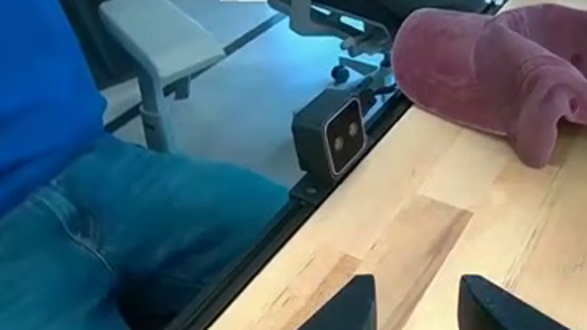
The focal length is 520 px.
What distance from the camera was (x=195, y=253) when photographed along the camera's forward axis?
653 millimetres

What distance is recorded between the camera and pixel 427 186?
1.159ft

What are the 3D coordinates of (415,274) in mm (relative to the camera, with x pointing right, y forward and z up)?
(72, 296, -65)

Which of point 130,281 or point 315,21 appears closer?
point 130,281

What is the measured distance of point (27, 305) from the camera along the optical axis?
1.872 feet

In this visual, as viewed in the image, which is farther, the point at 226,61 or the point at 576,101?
the point at 226,61

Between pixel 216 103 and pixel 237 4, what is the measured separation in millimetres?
950

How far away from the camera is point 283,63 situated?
2.310 metres

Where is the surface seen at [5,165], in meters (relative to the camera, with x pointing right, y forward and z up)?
(-0.317, 0.632, -0.003)

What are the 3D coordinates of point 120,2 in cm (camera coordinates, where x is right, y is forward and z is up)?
(-25.4, 84.7, 24.2)

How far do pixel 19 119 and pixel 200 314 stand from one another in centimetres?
44.4

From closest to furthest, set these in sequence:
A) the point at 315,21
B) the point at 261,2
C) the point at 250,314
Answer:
the point at 250,314 → the point at 315,21 → the point at 261,2

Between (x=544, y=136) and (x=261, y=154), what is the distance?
1.508 m

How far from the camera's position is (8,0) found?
0.619 meters

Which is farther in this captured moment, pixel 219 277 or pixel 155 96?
pixel 155 96

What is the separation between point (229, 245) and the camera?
0.659m

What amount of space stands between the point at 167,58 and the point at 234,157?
1110 mm

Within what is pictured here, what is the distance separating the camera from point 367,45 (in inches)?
57.67

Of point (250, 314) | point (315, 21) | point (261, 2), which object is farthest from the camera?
point (261, 2)

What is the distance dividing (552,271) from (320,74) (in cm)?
194.7

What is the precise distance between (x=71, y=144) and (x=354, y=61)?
1.502m

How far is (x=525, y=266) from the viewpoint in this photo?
286 millimetres

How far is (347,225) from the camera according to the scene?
0.337 m
